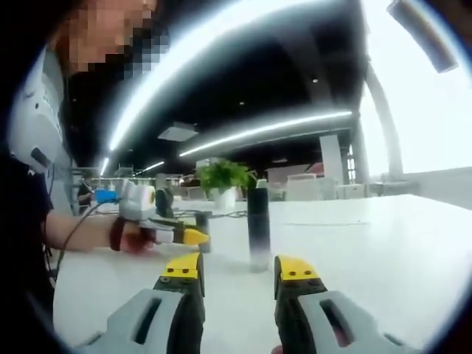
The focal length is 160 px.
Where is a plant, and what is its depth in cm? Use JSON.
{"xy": [223, 175], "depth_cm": 94.0}
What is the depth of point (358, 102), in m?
2.662
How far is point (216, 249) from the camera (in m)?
0.294
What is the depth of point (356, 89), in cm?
224.1
